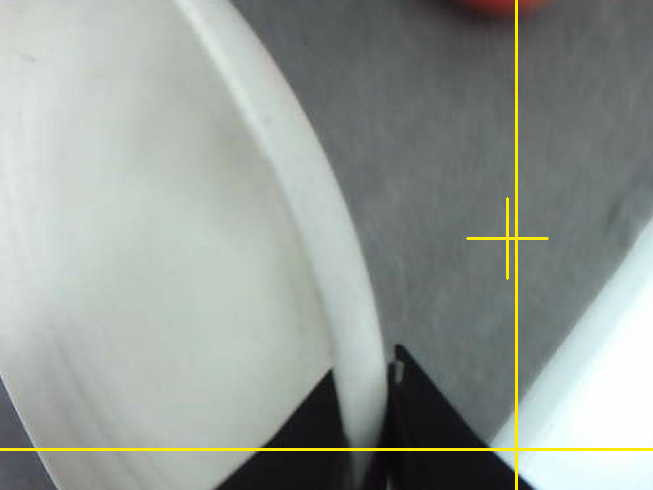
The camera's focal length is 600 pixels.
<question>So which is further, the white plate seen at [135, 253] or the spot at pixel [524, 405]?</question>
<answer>the spot at pixel [524, 405]</answer>
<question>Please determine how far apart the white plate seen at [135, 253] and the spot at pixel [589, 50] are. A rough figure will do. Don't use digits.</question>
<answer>twenty-five centimetres</answer>
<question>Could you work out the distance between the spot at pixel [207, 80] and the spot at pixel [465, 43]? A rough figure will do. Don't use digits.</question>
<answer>twenty-two centimetres</answer>
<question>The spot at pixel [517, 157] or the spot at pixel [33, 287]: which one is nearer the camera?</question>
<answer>the spot at pixel [33, 287]</answer>
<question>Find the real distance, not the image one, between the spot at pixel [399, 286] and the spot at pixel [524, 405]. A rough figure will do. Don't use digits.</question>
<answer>nine centimetres</answer>
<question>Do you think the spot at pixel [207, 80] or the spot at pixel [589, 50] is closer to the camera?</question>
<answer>the spot at pixel [207, 80]</answer>
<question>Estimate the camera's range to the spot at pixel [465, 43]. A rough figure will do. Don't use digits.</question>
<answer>thirty-two centimetres</answer>
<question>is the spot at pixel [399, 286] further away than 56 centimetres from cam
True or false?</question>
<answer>false</answer>
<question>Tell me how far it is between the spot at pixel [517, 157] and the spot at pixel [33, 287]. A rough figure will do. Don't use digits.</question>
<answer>twenty-three centimetres</answer>
